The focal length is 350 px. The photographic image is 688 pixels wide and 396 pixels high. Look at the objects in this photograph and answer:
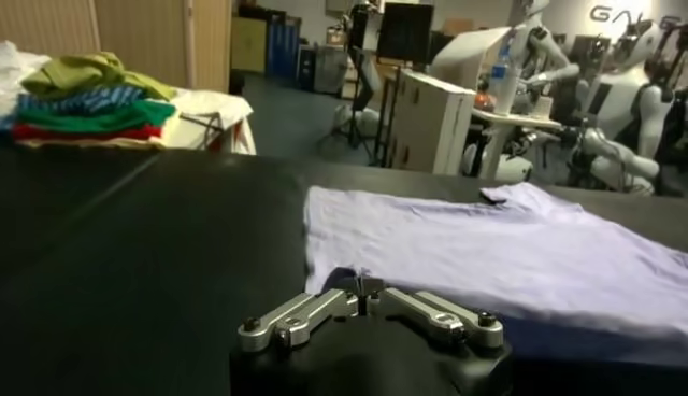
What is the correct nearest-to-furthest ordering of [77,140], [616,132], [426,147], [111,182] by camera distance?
[111,182] < [77,140] < [426,147] < [616,132]

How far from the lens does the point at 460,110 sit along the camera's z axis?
135.3 centimetres

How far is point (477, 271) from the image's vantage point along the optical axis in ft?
1.36

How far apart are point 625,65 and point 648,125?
1.102 ft

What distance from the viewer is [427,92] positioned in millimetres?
1541

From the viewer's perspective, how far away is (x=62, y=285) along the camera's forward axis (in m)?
0.32

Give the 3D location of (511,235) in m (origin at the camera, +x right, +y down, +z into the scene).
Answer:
(0.242, 0.053, 0.510)

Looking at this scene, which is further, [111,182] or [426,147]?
[426,147]

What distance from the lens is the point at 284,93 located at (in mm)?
5674

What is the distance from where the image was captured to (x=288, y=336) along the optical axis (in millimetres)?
155

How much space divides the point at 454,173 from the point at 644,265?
3.287ft

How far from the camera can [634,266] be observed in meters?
0.47

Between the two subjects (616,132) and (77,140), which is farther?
(616,132)

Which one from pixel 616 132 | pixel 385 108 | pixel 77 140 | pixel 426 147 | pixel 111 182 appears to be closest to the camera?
pixel 111 182

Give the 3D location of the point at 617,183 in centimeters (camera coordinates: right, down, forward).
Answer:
(146.2, -8.2, 186.9)

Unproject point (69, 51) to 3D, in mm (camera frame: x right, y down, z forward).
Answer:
(-1438, -770, 1827)

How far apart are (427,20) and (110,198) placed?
2.03 meters

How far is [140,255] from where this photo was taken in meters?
0.37

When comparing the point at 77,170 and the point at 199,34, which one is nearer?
the point at 77,170

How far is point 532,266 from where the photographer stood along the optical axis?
44.2 centimetres

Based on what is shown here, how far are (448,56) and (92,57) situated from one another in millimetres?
2575

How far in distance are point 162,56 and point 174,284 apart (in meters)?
1.97

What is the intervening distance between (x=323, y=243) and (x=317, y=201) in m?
0.11
